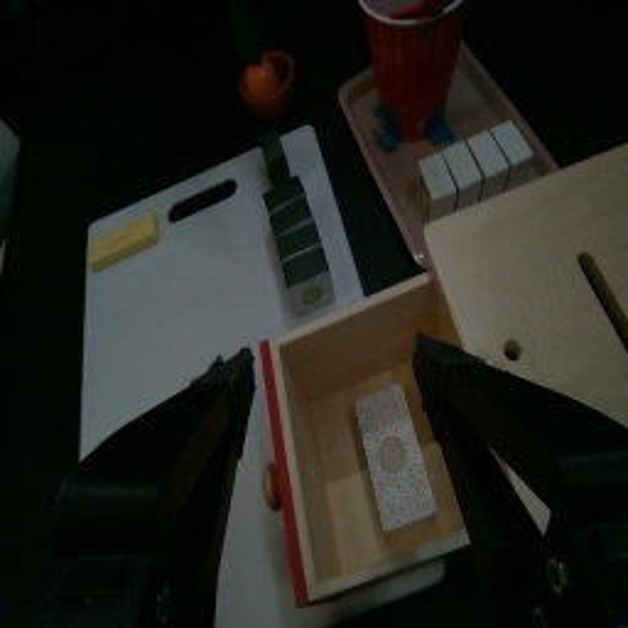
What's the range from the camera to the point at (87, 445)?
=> 14.0 inches
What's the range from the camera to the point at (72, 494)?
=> 2.8 inches
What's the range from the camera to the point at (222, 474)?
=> 4.5 inches
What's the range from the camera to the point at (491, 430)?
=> 3.7 inches
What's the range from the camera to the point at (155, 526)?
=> 2.7 inches
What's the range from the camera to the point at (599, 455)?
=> 2.9 inches
